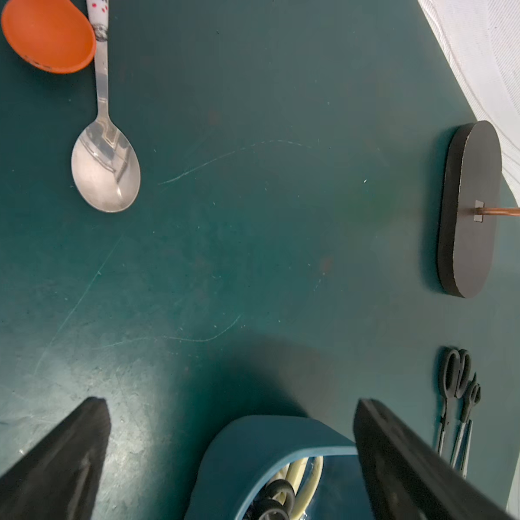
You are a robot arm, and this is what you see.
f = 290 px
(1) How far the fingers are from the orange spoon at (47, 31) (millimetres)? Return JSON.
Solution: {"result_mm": 189}
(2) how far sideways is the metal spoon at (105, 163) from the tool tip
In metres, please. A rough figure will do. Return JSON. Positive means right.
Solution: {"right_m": -0.07}
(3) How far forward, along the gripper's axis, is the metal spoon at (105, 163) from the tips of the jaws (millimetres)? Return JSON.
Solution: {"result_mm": 98}
